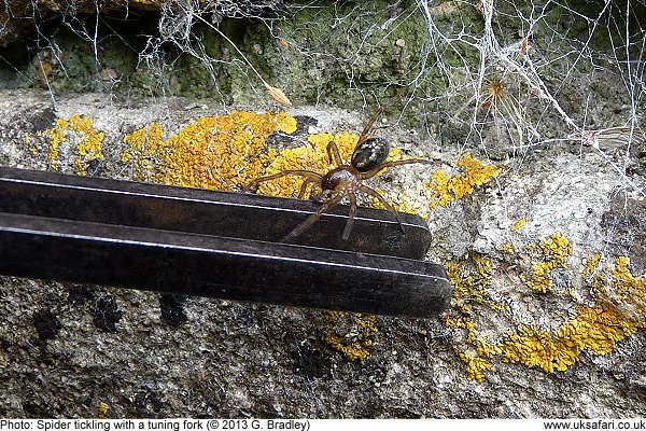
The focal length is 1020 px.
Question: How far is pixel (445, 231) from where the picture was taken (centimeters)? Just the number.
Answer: 12.5

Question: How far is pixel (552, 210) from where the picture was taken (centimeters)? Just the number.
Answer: 12.3

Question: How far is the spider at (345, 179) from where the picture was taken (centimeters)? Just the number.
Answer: 12.3

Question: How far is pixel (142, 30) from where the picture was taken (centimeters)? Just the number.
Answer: 13.2

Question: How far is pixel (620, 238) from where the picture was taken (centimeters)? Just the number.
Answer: 12.0

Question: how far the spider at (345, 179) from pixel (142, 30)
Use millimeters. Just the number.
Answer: 34

